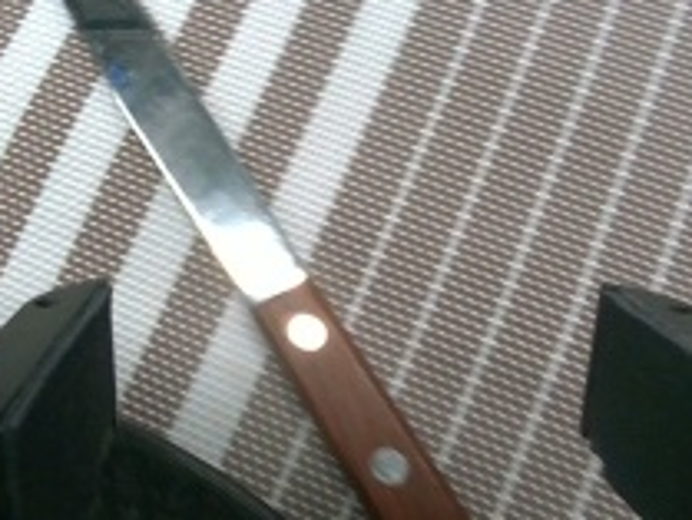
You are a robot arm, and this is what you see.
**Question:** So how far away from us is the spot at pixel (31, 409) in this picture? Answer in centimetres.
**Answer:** 6.6

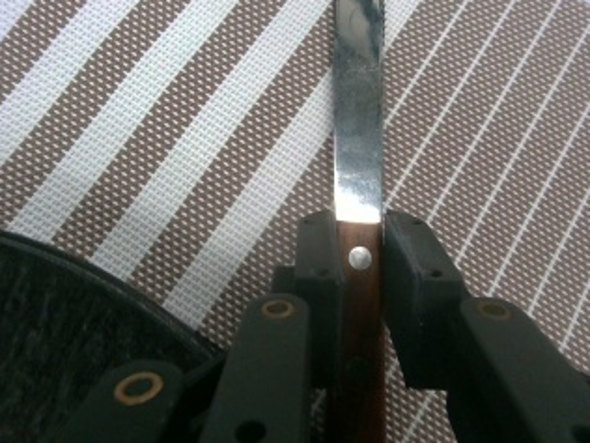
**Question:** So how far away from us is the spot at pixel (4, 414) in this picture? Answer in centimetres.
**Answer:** 9.3

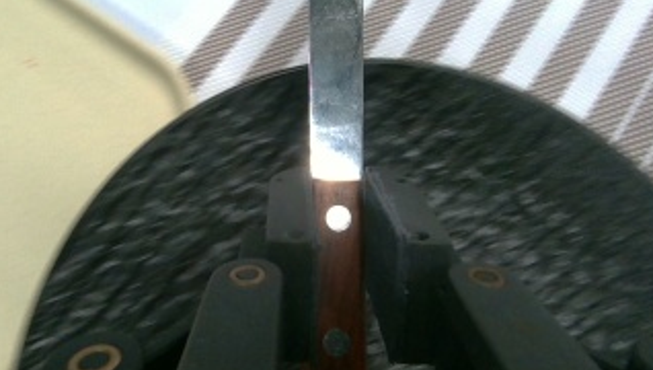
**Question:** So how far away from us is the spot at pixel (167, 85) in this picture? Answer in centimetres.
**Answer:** 16.1

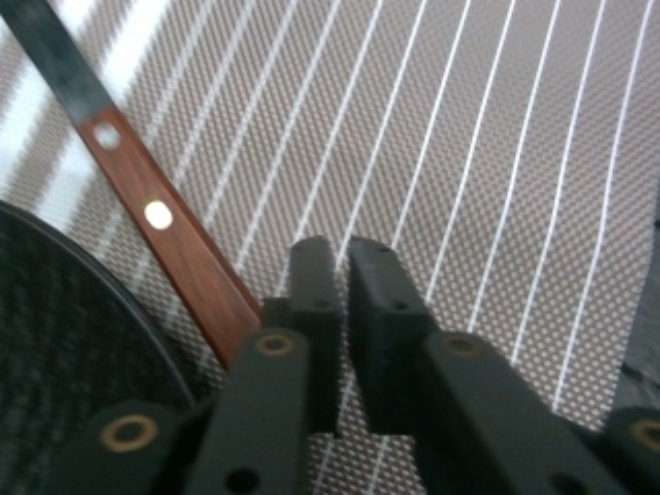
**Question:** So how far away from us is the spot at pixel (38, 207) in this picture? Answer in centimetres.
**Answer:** 12.3

